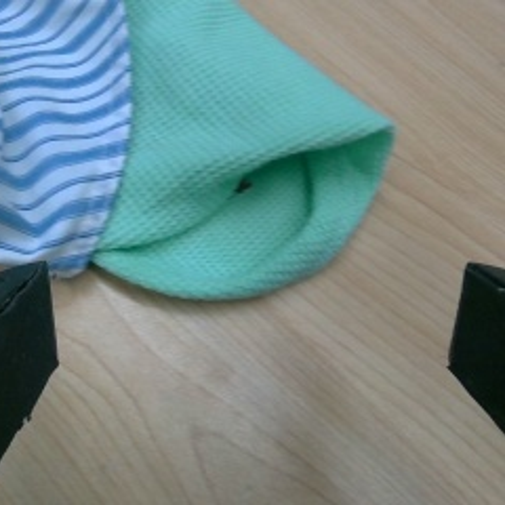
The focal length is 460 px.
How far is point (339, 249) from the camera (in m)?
0.157
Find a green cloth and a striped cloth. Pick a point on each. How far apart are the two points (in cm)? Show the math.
Green cloth: pixel (249, 125), depth ~ 14.4 cm
Striped cloth: pixel (11, 68), depth ~ 14.9 cm
Gap across the image ~ 8.0 cm
Depth gap = 14.9 - 14.4 = 0.5 cm
Straight-line distance = sqrt(gap across the image**2 + depth gap**2) = sqrt(8.0**2 + 0.5**2) = 8.0 cm
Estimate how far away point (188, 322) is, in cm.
13.9
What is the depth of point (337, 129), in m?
0.144
